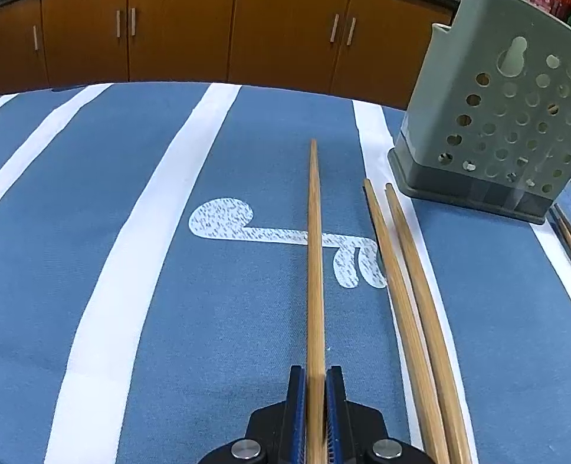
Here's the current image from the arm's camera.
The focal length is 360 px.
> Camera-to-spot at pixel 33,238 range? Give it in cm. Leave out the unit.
16.3
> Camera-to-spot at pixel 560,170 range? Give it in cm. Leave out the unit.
20.2
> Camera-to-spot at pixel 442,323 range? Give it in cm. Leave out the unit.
15.4
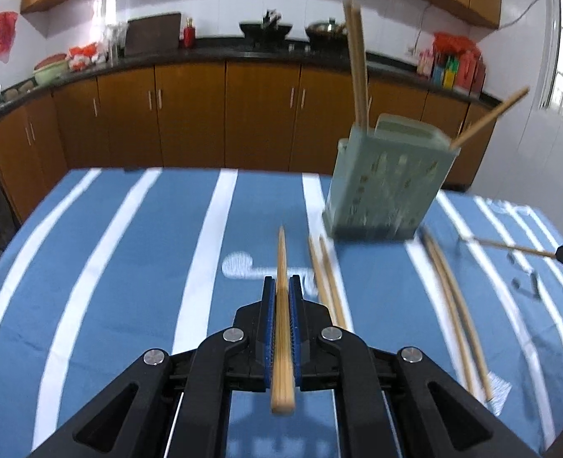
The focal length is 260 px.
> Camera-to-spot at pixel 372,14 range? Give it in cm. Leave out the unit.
131.4
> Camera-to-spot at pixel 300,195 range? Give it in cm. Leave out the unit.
38.1
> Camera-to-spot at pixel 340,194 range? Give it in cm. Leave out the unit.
28.2
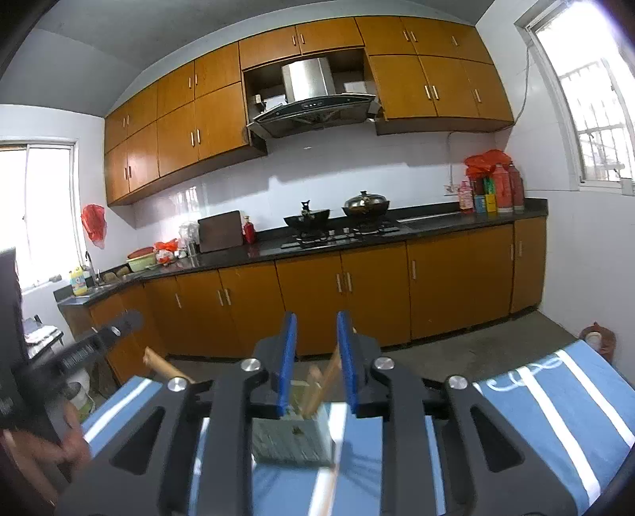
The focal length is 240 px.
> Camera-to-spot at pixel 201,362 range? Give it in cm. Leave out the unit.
168.7
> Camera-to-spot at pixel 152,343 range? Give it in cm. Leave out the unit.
154.5
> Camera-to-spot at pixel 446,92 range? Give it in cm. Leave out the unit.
124.1
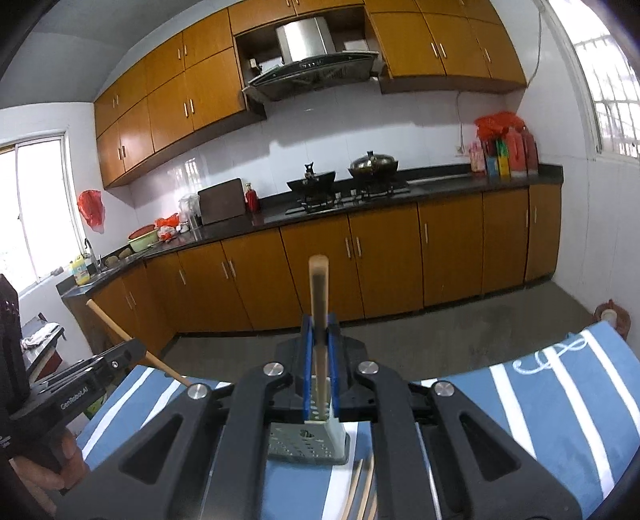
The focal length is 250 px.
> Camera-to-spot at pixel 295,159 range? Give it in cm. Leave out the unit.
173.5
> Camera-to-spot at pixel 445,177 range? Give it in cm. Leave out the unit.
160.3
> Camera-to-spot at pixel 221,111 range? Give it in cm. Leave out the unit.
129.8
